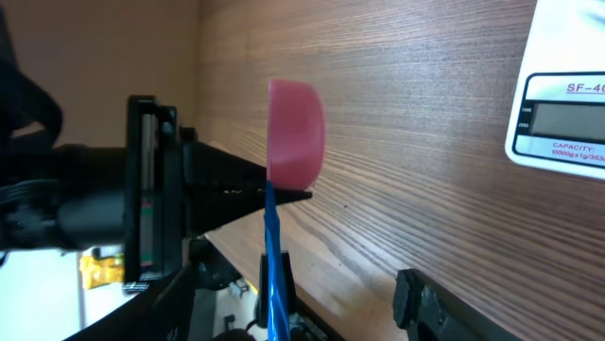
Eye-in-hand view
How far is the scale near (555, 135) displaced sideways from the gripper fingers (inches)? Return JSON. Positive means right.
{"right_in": 6.5}
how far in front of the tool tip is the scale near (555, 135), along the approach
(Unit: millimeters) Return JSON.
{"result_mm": 118}
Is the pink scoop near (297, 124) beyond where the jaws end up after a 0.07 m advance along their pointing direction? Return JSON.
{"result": true}
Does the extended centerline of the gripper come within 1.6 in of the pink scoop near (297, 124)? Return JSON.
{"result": true}
